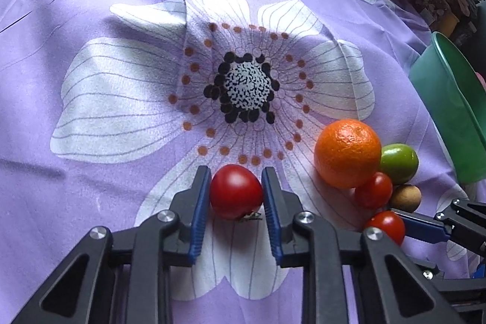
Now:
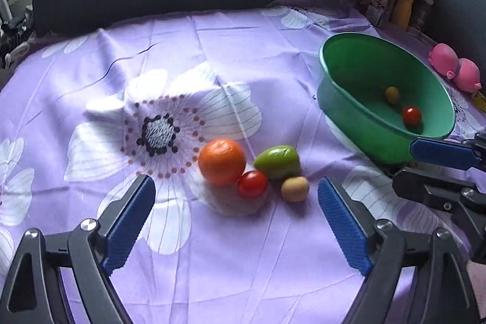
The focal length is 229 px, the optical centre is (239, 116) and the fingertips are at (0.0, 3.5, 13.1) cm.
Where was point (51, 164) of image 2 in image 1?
[26, 106]
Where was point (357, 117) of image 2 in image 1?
[466, 130]
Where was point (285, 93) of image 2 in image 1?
[396, 75]
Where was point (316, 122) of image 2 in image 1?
[427, 123]
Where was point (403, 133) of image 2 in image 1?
out of view
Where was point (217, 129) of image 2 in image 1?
[327, 99]
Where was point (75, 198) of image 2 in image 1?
[80, 203]
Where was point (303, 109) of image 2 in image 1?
[415, 102]
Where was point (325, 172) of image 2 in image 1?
[430, 183]
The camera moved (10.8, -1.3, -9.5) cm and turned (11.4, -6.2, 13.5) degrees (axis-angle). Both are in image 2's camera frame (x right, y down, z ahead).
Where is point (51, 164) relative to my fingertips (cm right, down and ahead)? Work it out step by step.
Same point in image 1: (26, 106)
Lens distortion: too large to triangulate
Estimated depth ≈ 19.9 cm
Right of the camera ≈ -22.4 cm
Down from the camera ≈ 5.7 cm
Offset = (right, down, depth) − fingertips = (-22.4, 5.7, 19.9) − (0.0, 3.5, 13.1) = (-22.4, 2.2, 6.8) cm
Would the fingertips close on that exact spot? no
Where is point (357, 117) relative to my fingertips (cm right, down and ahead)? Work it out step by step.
Same point in image 1: (466, 130)
Lens distortion: too large to triangulate
Estimated depth ≈ 19.9 cm
Right of the camera ≈ 11.3 cm
Down from the camera ≈ 0.1 cm
Offset = (right, down, depth) − fingertips = (11.3, 0.1, 19.9) − (0.0, 3.5, 13.1) = (11.3, -3.4, 6.8) cm
Would the fingertips close on that exact spot? no
